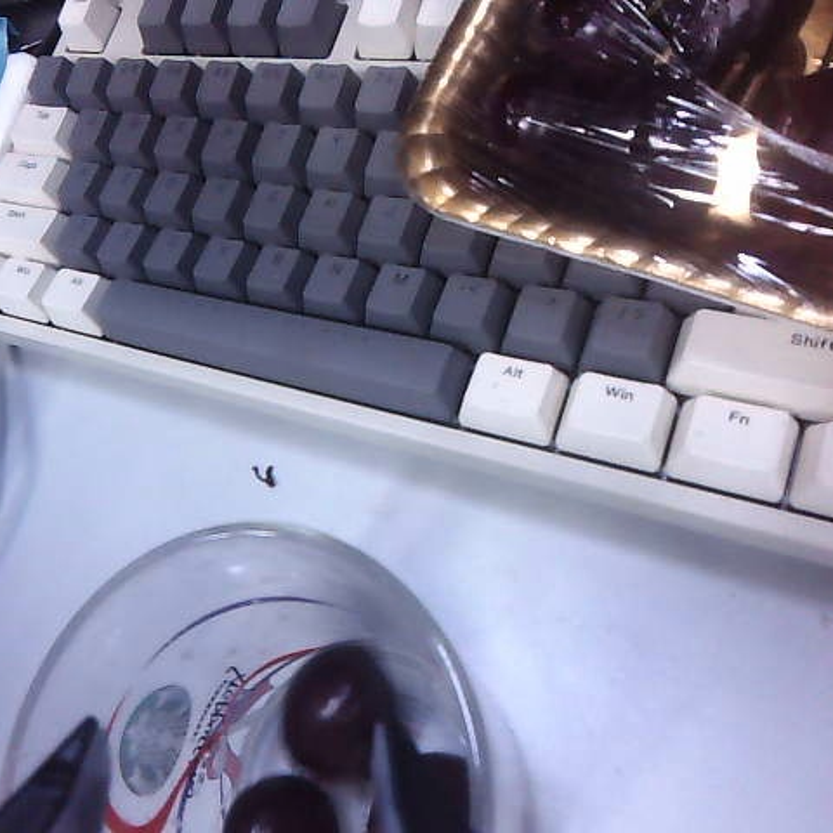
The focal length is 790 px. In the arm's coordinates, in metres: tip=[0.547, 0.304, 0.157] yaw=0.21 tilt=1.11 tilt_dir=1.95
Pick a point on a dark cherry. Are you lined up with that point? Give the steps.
Dark cherry: pixel (288, 802)
Where the gripper would land if lowered vertically: (433, 805)
Offset right in the image: about -0.025 m
Offset up in the image: about -0.002 m
Image right, in the arm's axes = (cos(yaw), sin(yaw)) = (cos(0.21), sin(0.21)) = (0.978, 0.208)
Image up, in the arm's axes = (-sin(yaw), cos(yaw)) = (-0.208, 0.978)
Move = offset right * image right + offset up * image up = -0.025 * (0.978, 0.208) + (-0.002) * (-0.208, 0.978) = (-0.024, -0.007) m
Goal = tip + move = (0.547, 0.304) + (-0.024, -0.007) = (0.523, 0.297) m
Length of the move = sqrt((-0.024)^2 + (-0.007)^2) = 0.025 m
Lined up (within 0.02 m)? 0.025 >= 0.02, so no
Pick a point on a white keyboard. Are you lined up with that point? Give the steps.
White keyboard: pixel (198, 224)
Where the gripper would land if lowered vertically: (433, 805)
Offset right in the image: about -0.053 m
Offset up in the image: about 0.153 m
Image right, in the arm's axes = (cos(yaw), sin(yaw)) = (cos(0.21), sin(0.21)) = (0.978, 0.208)
Image up, in the arm's axes = (-sin(yaw), cos(yaw)) = (-0.208, 0.978)
Move = offset right * image right + offset up * image up = -0.053 * (0.978, 0.208) + 0.153 * (-0.208, 0.978) = (-0.084, 0.139) m
Goal = tip + move = (0.547, 0.304) + (-0.084, 0.139) = (0.463, 0.443) m
Length of the move = sqrt((-0.084)^2 + 0.139^2) = 0.162 m
Lined up (within 0.02 m)? 0.162 >= 0.02, so no
